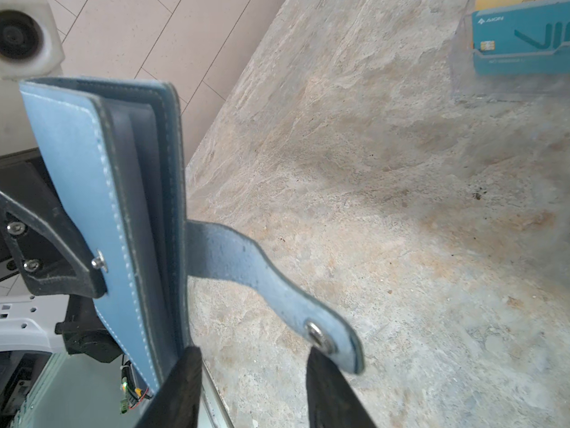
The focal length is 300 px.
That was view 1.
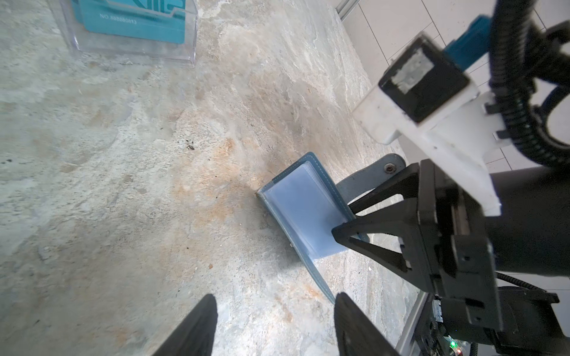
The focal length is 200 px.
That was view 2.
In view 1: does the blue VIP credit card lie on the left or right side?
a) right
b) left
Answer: a) right
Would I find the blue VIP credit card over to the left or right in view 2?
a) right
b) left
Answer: b) left
